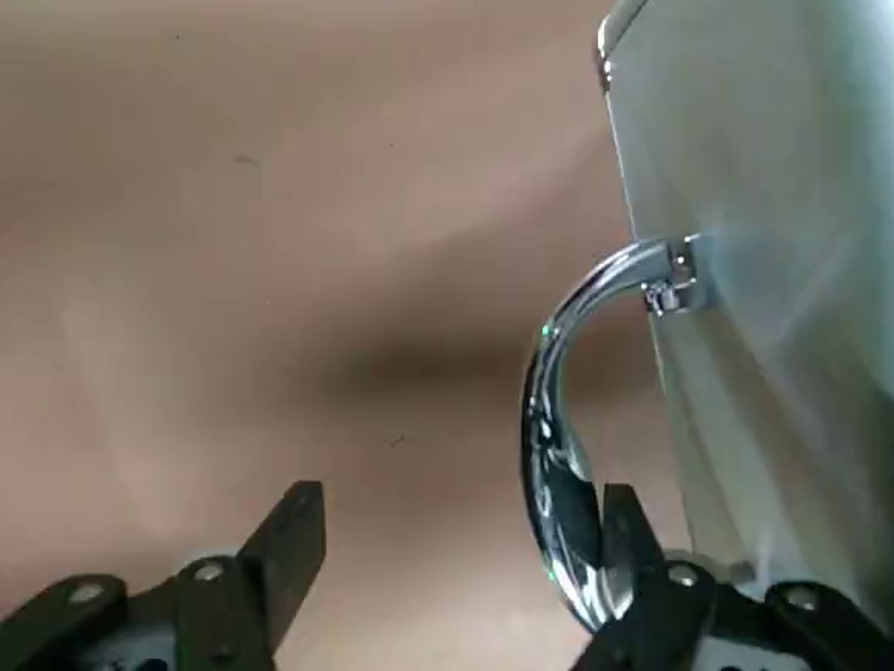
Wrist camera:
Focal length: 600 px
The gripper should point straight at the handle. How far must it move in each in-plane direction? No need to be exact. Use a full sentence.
Centering the claw on the handle means moving it 57 millimeters right and 59 millimeters up.
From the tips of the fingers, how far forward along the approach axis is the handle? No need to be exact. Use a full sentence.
The approach depth from the fingertips to the handle is about 34 millimeters.
